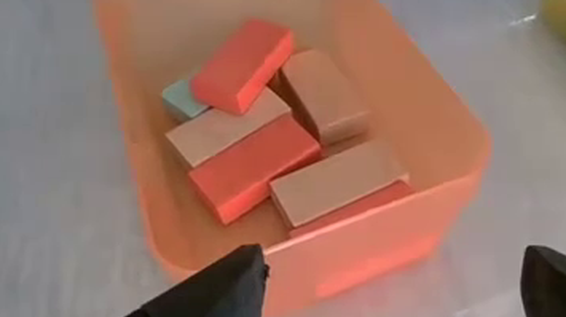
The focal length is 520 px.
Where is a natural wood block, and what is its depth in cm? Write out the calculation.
Position in the image: (201, 137)
Edges: (177, 151), (275, 95)
Span in the image = sqrt((275 - 177)**2 + (151 - 95)**2) = 113 px
Actual span ~ 5.8 cm
Depth = focal length * actual span / span in the image = 520 * 5.8 / 113 = 26.7 cm
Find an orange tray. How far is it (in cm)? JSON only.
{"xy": [172, 7], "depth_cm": 27.6}
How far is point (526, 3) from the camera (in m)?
0.36
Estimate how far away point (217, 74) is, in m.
0.27
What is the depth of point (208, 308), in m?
0.08
